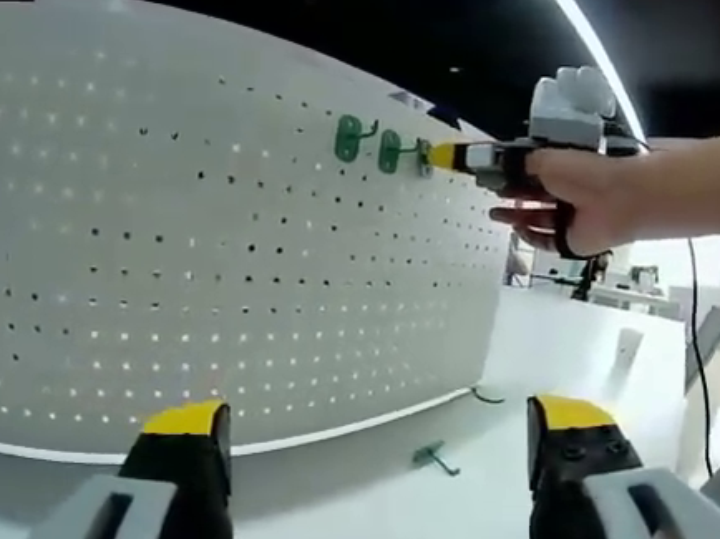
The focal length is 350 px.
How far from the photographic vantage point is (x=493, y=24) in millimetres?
2255

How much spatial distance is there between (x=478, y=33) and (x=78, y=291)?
3285 millimetres

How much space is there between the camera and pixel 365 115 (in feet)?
1.039

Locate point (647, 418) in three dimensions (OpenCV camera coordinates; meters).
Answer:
(0.462, 0.259, 0.390)

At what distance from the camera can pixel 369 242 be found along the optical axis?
1.145ft

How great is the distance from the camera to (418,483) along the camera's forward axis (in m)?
0.296

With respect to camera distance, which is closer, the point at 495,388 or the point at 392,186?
the point at 392,186

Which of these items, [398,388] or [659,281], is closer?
[398,388]

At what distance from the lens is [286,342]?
31.5cm

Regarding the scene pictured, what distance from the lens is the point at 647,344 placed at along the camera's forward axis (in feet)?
2.768

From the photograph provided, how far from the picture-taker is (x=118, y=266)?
21.6cm

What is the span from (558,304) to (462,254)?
140.2 centimetres

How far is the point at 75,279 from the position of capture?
0.642ft

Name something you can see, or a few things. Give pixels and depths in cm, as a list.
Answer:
- spare green hook (427, 458): 34.0 cm
- big perforated mounting plate (171, 251): 23.9 cm

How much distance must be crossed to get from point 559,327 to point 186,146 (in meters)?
1.187

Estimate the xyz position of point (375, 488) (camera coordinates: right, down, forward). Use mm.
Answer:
(12, 208, 285)

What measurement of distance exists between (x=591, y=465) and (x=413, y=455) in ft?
1.053

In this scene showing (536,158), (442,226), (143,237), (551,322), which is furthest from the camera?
(551,322)
